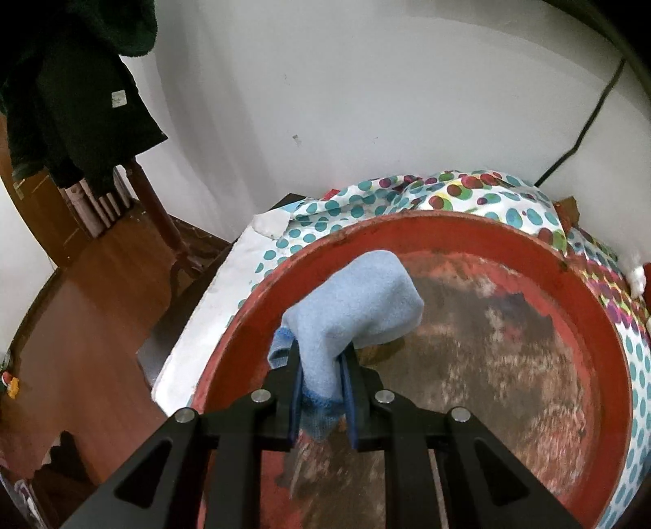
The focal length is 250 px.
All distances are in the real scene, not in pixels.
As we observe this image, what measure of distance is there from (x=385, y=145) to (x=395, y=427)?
41.7 cm

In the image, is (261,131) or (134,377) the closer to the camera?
(261,131)

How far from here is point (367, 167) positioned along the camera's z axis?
0.42m

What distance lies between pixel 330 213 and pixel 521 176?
33.6cm

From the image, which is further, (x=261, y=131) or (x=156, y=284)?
(x=156, y=284)

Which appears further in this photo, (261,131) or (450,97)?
(261,131)

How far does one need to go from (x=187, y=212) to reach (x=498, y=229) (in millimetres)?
1283

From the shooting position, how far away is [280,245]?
1.507 ft

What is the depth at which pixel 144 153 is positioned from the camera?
931 millimetres

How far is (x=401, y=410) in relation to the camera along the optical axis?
6.8cm

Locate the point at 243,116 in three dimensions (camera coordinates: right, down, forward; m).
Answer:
(-0.183, -0.387, 0.475)

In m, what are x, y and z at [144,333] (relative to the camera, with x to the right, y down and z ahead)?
(-0.812, 0.240, 0.921)

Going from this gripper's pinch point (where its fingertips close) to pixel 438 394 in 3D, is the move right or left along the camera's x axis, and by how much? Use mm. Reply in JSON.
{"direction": "right", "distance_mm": 76}

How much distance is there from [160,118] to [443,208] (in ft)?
3.23

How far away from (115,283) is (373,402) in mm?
1685

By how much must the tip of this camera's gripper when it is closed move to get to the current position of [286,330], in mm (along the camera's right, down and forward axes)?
(-19, -8, 4)

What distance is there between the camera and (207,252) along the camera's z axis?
1029mm

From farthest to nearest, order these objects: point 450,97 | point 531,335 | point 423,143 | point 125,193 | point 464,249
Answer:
point 125,193
point 423,143
point 450,97
point 464,249
point 531,335

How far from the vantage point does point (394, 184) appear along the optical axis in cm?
37.7

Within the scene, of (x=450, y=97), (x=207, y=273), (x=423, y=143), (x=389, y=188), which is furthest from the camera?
(x=207, y=273)

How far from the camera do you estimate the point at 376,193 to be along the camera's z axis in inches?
15.60

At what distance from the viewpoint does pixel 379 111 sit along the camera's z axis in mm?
325

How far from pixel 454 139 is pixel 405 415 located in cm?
37.7

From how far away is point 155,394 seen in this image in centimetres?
29.3

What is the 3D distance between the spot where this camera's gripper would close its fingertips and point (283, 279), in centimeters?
5.7

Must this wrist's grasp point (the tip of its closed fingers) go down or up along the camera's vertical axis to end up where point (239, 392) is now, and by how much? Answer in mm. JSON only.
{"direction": "down", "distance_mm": 35}

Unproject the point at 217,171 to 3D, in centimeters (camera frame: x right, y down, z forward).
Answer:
(-33.1, -35.0, 69.7)
